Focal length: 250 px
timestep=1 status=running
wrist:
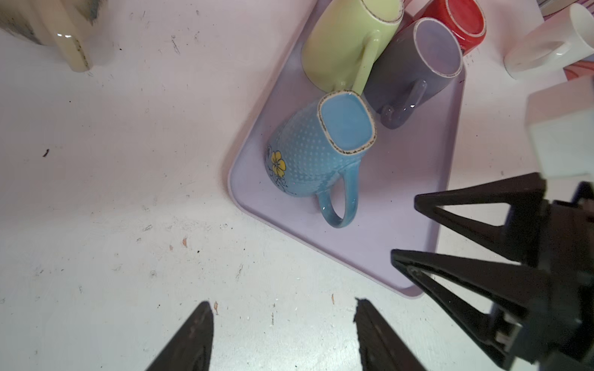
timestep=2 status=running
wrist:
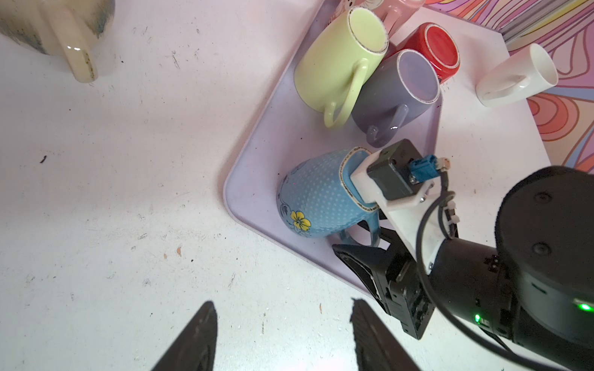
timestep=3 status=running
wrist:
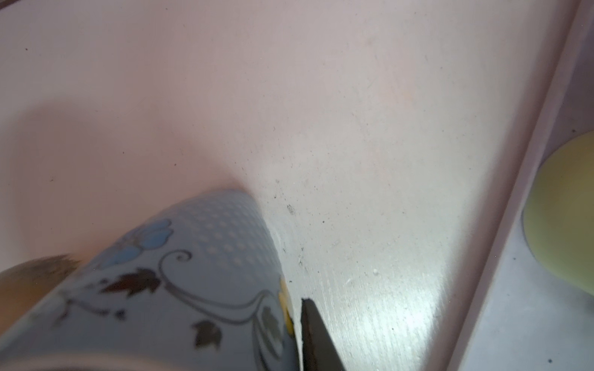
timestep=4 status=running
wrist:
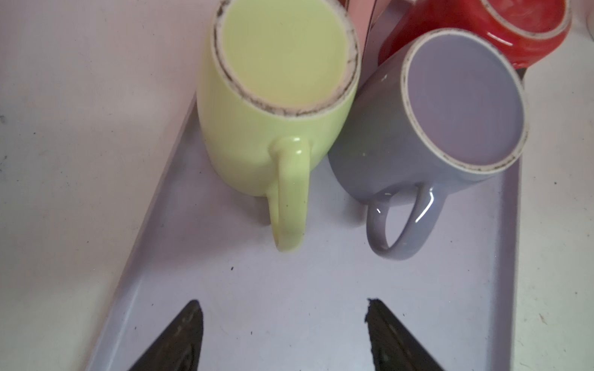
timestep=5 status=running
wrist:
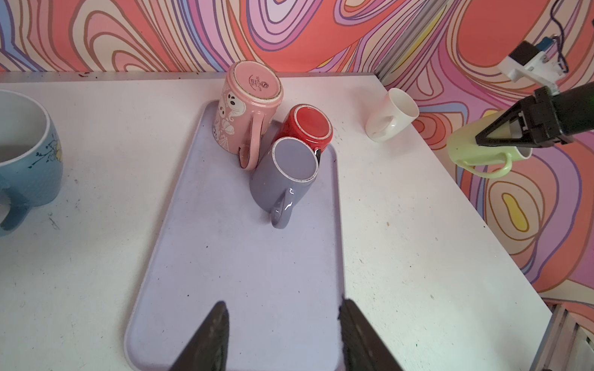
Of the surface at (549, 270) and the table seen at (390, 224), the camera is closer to the table seen at (390, 224).
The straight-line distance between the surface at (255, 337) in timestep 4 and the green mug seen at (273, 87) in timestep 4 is 5.9 inches.
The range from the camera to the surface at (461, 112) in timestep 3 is 5.6 inches.
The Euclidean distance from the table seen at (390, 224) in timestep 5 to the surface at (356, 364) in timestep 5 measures 18.4 inches.
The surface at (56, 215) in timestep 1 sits 8.0 inches from the camera.
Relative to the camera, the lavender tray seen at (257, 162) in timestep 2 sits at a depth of 11.5 inches.
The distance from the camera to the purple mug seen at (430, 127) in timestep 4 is 4.8 inches.
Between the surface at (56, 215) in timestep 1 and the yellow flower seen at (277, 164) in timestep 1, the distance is 7.6 inches.
